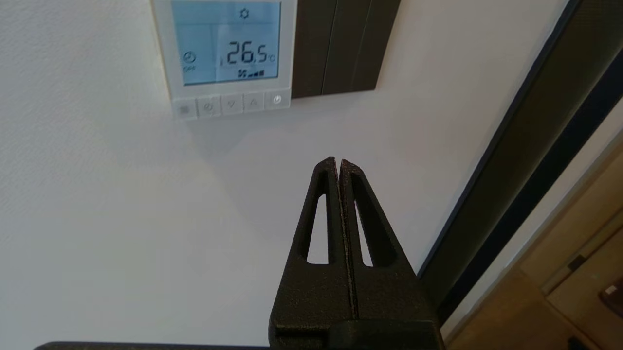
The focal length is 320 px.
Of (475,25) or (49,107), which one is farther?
(475,25)

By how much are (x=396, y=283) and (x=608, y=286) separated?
2.060 m

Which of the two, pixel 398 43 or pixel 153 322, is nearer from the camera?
pixel 398 43

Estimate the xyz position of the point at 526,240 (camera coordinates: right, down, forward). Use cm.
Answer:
(56.3, 16.2, 82.2)

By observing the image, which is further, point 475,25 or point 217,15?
point 475,25

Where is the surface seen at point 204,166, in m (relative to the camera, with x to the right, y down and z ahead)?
(-0.091, -0.011, 0.267)

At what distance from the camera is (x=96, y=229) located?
25.7 cm

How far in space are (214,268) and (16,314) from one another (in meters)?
0.165

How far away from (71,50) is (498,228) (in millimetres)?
834

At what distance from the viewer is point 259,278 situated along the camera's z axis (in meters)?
0.395

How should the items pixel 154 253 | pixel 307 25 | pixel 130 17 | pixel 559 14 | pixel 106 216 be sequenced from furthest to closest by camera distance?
pixel 559 14 → pixel 154 253 → pixel 106 216 → pixel 307 25 → pixel 130 17

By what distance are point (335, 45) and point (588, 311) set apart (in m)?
2.045

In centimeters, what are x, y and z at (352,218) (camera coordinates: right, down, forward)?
(1.2, 1.2, 9.6)

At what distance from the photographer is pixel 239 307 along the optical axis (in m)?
0.414

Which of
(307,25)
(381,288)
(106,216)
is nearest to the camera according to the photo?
(381,288)

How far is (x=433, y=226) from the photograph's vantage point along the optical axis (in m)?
0.532

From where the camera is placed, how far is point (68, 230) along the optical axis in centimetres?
24.5

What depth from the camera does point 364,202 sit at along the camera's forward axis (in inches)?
4.21

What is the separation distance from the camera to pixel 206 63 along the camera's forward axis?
0.200 m

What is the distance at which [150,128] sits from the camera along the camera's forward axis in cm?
22.8

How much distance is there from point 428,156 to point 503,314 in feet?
4.989

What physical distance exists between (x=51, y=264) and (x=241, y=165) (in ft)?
0.563

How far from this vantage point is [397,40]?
27.2 cm
